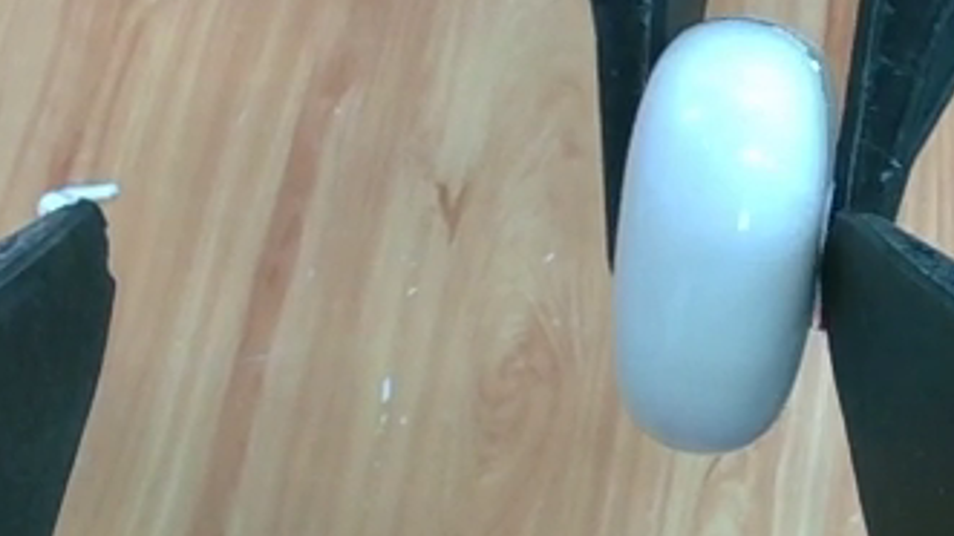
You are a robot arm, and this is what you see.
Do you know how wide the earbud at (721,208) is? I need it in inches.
0.9 in
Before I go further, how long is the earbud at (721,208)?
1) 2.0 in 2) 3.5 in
1
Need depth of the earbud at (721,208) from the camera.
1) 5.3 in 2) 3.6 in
1
